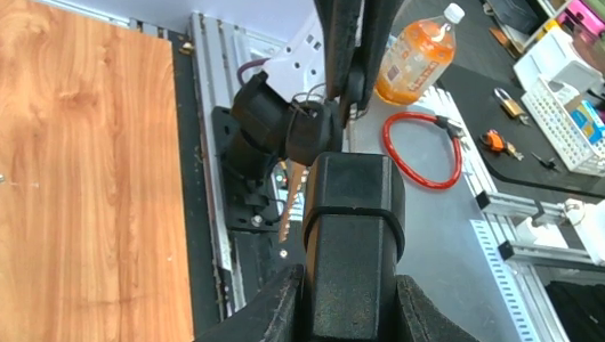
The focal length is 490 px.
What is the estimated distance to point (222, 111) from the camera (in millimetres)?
701

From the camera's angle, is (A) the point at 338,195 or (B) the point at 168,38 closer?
(A) the point at 338,195

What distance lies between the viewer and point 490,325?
69.5cm

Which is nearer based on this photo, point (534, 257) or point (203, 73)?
point (203, 73)

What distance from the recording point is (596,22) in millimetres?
3662

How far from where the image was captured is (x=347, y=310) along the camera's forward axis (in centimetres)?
10.7

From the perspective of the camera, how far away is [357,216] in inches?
4.64

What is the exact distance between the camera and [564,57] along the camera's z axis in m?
3.455

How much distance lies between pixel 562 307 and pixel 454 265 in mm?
429

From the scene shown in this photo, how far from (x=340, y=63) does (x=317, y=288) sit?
85mm

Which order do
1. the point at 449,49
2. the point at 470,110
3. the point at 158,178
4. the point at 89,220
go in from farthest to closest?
the point at 470,110 → the point at 449,49 → the point at 158,178 → the point at 89,220

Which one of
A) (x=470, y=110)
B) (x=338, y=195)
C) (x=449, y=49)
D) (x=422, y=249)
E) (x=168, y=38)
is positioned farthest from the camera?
(x=470, y=110)

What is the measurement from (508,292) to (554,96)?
73.8 cm

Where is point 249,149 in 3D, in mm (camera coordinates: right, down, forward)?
(-61, -24, 601)

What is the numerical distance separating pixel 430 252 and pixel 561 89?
3.159 feet

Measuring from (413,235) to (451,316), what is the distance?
0.444 feet

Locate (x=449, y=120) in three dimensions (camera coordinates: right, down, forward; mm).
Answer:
(300, -103, 994)

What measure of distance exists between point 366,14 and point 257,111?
388 millimetres

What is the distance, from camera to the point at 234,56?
2.652 feet

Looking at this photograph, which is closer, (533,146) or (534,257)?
(534,257)

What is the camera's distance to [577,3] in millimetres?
3816

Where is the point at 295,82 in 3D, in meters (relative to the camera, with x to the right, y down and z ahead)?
(-0.006, -0.092, 0.534)

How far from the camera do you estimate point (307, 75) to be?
531mm
